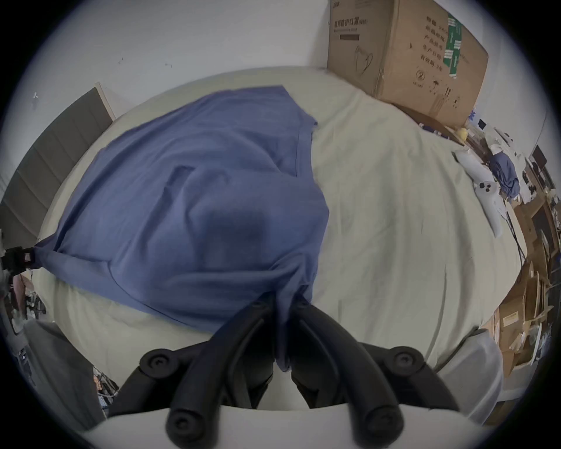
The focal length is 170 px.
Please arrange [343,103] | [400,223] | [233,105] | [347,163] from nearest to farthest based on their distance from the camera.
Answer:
[400,223] < [347,163] < [233,105] < [343,103]

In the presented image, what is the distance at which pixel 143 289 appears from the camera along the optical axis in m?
0.111

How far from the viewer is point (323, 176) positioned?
6.94 inches

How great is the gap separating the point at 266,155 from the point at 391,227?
15.8cm

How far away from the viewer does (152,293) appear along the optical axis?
11.1 centimetres

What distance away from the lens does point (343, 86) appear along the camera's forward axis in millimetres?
404

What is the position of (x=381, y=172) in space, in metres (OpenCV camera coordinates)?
(0.130, -0.068, 0.181)

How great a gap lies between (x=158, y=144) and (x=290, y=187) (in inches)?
9.88

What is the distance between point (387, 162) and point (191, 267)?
265 millimetres

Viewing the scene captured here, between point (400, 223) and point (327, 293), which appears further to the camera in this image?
point (400, 223)

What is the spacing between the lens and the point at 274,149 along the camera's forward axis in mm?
198

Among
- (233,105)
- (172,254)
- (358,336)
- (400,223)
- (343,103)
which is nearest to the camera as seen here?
(358,336)

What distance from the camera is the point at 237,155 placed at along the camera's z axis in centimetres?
18.6

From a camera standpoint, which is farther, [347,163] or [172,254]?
[347,163]

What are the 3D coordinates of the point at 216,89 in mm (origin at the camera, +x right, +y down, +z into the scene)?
(-210, -449, 405)

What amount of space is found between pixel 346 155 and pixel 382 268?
14.6 cm

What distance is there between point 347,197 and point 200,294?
16.3 cm

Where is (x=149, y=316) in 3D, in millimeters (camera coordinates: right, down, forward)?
(-121, 85, 107)

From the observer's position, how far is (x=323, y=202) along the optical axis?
0.509 feet

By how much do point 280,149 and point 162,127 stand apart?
26.7 cm

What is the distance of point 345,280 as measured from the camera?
0.124 m

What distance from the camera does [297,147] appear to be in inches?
7.92
